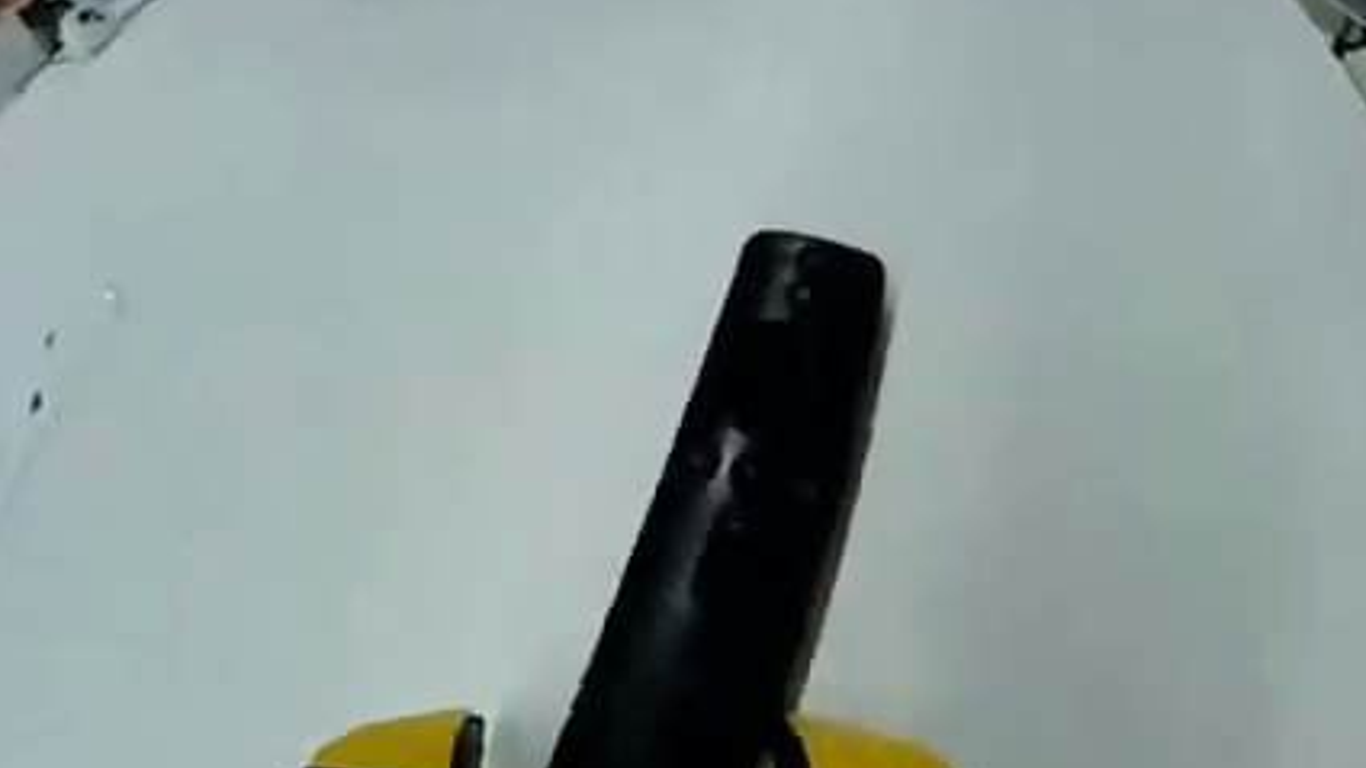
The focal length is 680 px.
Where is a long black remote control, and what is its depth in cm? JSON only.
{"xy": [679, 708], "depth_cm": 11.5}
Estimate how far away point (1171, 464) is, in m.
0.133
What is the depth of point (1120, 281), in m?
0.161
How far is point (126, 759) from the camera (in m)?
0.128
